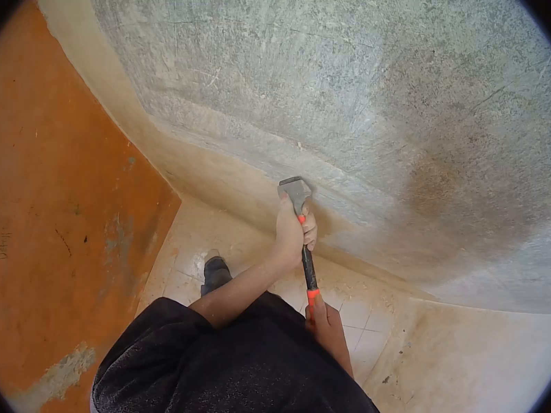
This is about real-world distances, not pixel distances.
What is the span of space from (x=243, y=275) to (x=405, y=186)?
28.9 cm

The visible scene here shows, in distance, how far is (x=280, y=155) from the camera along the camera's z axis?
0.324 meters

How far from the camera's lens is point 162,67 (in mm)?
199

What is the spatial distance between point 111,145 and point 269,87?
20.99 inches

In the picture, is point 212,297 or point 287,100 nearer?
point 287,100

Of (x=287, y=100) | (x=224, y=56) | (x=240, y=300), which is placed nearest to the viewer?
(x=224, y=56)

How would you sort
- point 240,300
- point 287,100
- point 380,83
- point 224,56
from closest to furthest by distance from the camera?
point 380,83, point 224,56, point 287,100, point 240,300

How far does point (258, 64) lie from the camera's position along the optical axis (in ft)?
0.535

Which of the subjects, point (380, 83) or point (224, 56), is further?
point (224, 56)

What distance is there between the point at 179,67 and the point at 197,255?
128.6 centimetres

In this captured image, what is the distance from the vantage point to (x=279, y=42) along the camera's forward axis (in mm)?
132

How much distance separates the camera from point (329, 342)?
31.2cm

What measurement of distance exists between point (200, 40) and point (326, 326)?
0.445 metres

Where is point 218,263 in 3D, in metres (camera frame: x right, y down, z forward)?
(-0.366, 0.366, 1.290)

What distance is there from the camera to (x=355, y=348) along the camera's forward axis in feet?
4.853

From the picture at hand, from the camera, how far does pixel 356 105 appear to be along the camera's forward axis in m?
0.166

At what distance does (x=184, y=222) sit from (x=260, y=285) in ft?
3.728

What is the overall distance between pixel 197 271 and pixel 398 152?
4.458 ft

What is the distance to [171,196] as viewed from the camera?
3.736 ft

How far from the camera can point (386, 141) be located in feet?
0.616

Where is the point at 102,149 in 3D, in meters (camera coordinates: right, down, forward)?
(-0.465, -0.161, 0.418)

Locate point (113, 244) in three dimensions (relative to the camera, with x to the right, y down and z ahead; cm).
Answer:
(-65.2, 14.6, 66.1)
